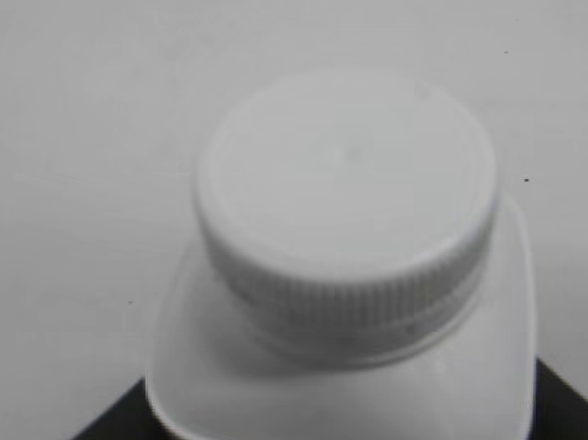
Estimate how far from the lens the point at (261, 75) is. Report lengths in centimeters.
23.9cm

Which object, the point at (78, 194) or the point at (49, 333), has more distance to the camera?
the point at (78, 194)

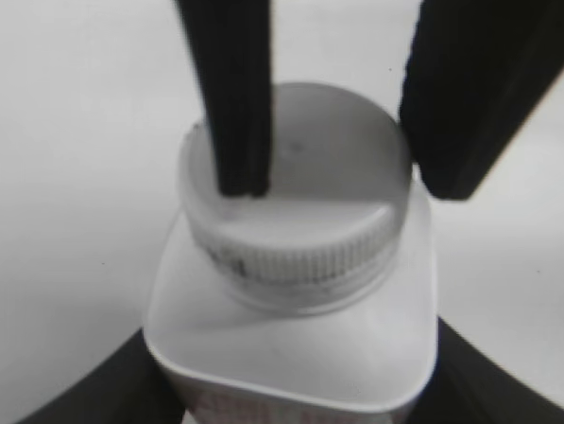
Estimate how far from the lens the point at (526, 220) is. Report lengths in centimeters.
18.8cm

Which object, the point at (15, 284) or the point at (271, 245), has more distance to the camera?
the point at (15, 284)

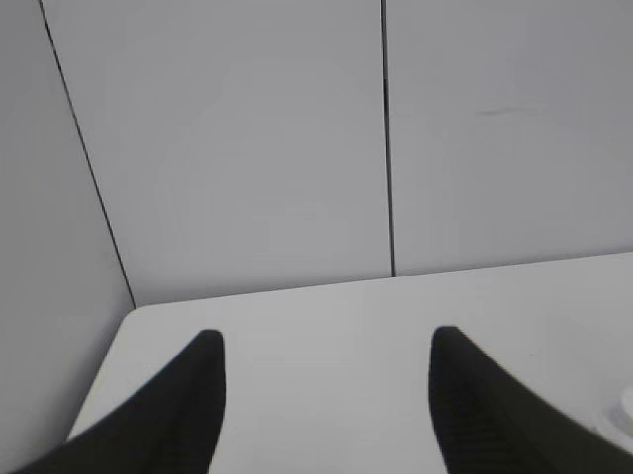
Estimate how far from the lens the grey panelled wall located at (248, 148) is. Report lengths in centimeters.
58.6cm

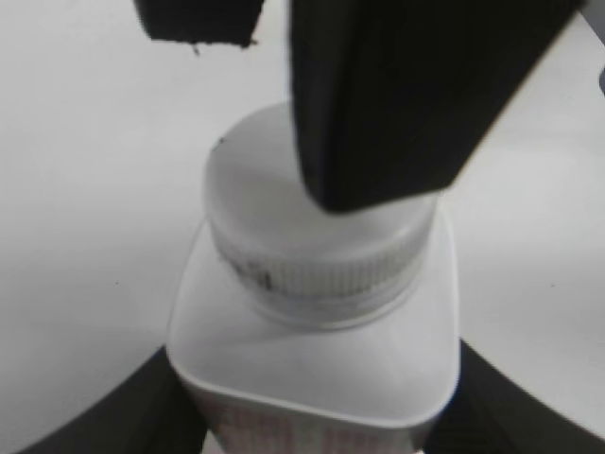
Estimate how far from the lens the point at (480, 321) is. Report lengths in centimeters.
16.8cm

